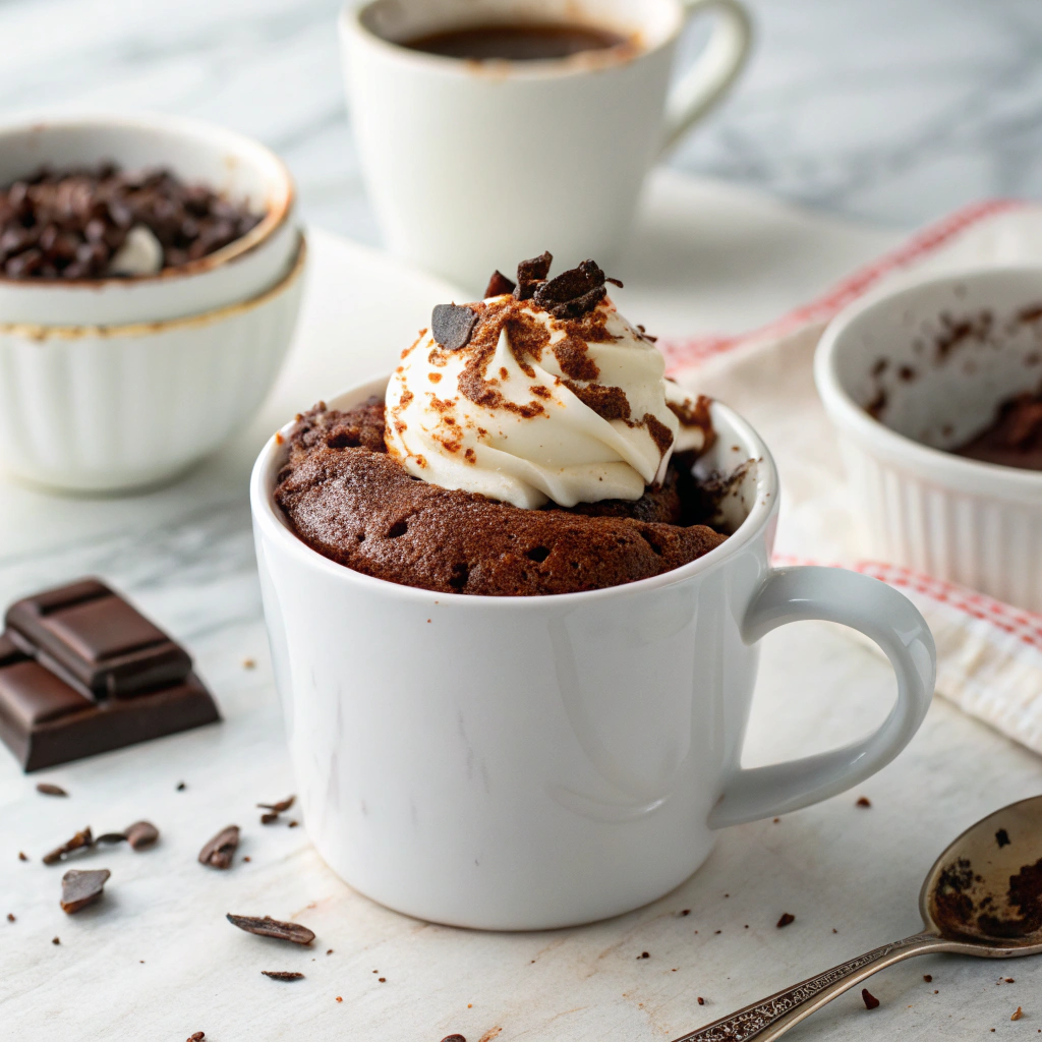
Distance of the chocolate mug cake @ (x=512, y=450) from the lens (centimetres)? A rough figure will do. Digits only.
36
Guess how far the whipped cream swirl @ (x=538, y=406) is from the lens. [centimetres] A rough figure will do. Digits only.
36
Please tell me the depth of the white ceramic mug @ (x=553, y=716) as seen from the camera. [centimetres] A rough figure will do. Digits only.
35
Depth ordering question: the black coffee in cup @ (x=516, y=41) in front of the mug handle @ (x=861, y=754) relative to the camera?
No
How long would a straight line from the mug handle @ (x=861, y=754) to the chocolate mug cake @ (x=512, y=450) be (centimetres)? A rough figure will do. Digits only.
8
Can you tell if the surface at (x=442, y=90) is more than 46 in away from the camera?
No
